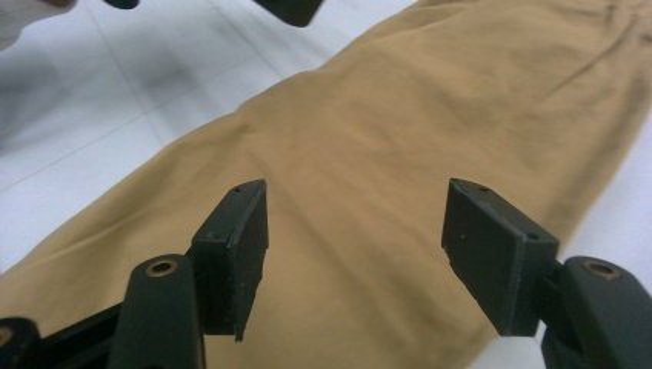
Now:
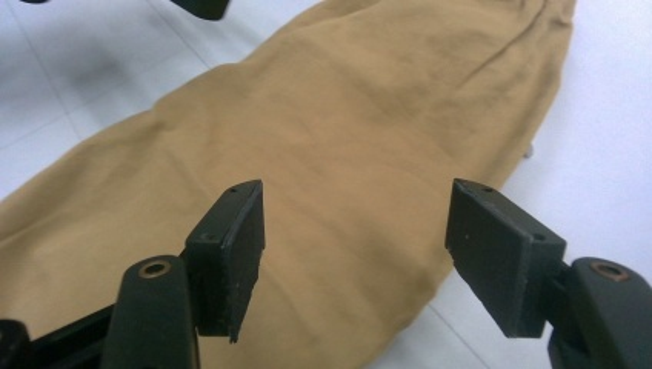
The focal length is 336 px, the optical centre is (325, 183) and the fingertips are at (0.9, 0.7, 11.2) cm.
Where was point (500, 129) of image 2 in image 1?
[585, 144]
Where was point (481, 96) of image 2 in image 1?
[564, 110]
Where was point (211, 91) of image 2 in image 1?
[293, 97]
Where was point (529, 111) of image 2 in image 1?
[618, 126]
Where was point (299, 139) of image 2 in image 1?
[378, 146]
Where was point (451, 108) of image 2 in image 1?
[532, 121]
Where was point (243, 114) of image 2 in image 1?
[321, 121]
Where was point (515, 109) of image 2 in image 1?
[602, 124]
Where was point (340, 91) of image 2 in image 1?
[420, 101]
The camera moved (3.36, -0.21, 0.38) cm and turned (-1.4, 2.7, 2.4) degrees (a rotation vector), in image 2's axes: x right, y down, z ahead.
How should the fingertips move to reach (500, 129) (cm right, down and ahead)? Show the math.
In image 1: (585, 144)
Lens distortion: small
Without the rotation = (585, 144) rotated by (1.4, -2.7, -2.4) degrees = (559, 127)
Shift in x = 559 - 500 = 59 px
Pixels from centre = 559 - 325 = 234 px
Depth = (focal length * move right - pixels from centre * move ahead) / shift = (336 * 3.36 - 234 * 0.38) / 59 = (1128.96 - 88.92) / 59 = 1040.04 / 59 = 17.6 cm
Right of the camera ~ 9.3 cm
Down from the camera ~ -2.9 cm
Offset = (right, down, depth) - fingertips = (9.3, -2.9, 17.6) - (0.9, 0.7, 11.2) = (8.4, -3.6, 6.4) cm
Between the fingers? no
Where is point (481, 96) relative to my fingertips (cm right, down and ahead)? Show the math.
In image 1: (564, 110)
Lens distortion: small
Without the rotation = (564, 110) rotated by (1.4, -2.7, -2.4) degrees = (539, 94)
Shift in x = 539 - 481 = 58 px
Pixels from centre = 539 - 325 = 214 px
Depth = (focal length * move right - pixels from centre * move ahead) / shift = (336 * 3.36 - 214 * 0.38) / 58 = (1128.96 - 81.32) / 58 = 1047.64 / 58 = 18.1 cm
Right of the camera = (x - centre x) * depth / focal length = (481 - 325) * 18.1 / 336 = 8.4 cm
Down from the camera = (y - centre y) * depth / focal length = (96 - 183) * 18.1 / 336 = -4.7 cm
Offset = (right, down, depth) - fingertips = (8.4, -4.7, 18.1) - (0.9, 0.7, 11.2) = (7.5, -5.4, 6.9) cm
Between the fingers? no
